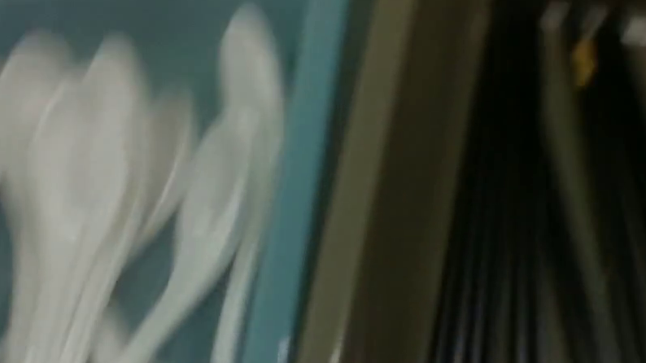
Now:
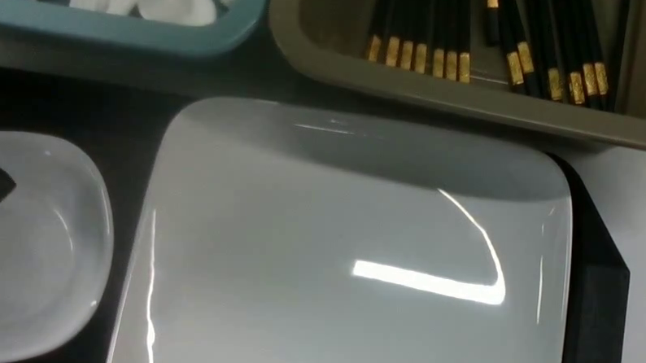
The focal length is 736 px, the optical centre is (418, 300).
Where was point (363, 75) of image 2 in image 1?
out of view
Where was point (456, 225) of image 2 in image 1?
out of view
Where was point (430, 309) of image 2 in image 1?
out of view
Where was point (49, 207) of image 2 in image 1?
out of view
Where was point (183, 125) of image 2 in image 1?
out of view
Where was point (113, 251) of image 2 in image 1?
out of view
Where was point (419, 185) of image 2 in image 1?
out of view
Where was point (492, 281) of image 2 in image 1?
out of view
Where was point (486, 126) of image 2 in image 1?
out of view
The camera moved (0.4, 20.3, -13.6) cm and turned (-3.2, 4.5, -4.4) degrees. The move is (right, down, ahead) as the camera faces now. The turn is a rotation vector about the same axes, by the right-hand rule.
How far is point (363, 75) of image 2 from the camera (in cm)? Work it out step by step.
Same point in image 1: out of view, so can't triangulate
Estimated depth ≈ 34.8 cm
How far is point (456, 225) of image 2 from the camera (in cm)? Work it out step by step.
Same point in image 1: out of view, so can't triangulate
Estimated depth ≈ 41.3 cm
